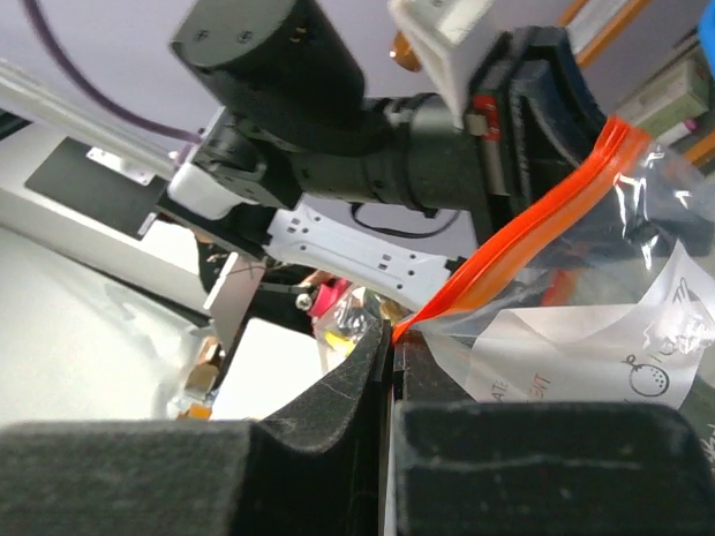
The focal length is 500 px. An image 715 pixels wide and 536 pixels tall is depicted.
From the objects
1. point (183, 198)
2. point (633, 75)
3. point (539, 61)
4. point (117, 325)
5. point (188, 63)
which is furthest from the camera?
point (117, 325)

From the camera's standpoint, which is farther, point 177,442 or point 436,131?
point 436,131

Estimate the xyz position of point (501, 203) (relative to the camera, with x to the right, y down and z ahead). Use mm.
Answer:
(67, -30, 227)

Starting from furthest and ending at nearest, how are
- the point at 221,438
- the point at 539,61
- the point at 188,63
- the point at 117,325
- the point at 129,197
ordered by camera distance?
1. the point at 117,325
2. the point at 129,197
3. the point at 188,63
4. the point at 539,61
5. the point at 221,438

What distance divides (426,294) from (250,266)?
68.9cm

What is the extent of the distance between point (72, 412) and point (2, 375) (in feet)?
1.26

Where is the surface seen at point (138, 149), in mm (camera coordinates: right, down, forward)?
(-357, -196, 871)

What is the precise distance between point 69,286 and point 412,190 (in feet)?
11.41

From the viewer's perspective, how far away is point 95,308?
3.21 m

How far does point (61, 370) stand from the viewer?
114.18 inches

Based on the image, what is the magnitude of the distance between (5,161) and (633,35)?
383.0 centimetres

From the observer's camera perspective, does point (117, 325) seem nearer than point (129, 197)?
No

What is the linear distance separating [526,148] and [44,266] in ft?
11.93

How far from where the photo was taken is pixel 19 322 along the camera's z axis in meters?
2.98

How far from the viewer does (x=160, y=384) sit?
3.05 metres

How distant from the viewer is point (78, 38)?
0.75m

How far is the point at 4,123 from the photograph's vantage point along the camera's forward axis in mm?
3501

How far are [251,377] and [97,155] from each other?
7.151 ft

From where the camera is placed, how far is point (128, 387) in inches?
117.11

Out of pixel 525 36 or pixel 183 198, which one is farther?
pixel 183 198

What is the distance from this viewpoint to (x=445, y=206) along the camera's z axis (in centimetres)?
24.7

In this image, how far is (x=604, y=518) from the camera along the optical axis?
29 millimetres

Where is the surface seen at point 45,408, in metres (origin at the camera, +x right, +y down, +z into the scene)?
(-1.588, 0.723, 2.752)
